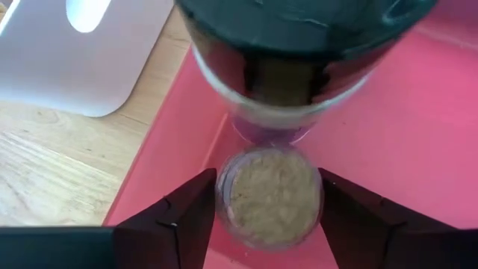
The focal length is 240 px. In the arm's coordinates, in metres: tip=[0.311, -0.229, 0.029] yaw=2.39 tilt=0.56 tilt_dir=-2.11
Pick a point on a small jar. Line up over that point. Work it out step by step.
Small jar: pixel (270, 196)
Where the gripper would land: (263, 177)
Error right in the picture ≈ 0.003 m
Error up in the picture ≈ -0.006 m
Picture right, in the arm's axes = (cos(yaw), sin(yaw)) = (cos(2.39), sin(2.39)) = (-0.731, 0.683)
Picture up, in the arm's axes = (-sin(yaw), cos(yaw)) = (-0.683, -0.731)
Move = error right × picture right + error up × picture up = 0.003 × (-0.731, 0.683) + (-0.006) × (-0.683, -0.731) = (0.002, 0.006) m
Goal = tip + move = (0.311, -0.229) + (0.002, 0.006) = (0.313, -0.223) m
Distance to move = √(0.002² + 0.006²) = 0.006 m
Lined up to begin with (within 0.02 m)? 0.006 < 0.02, so yes
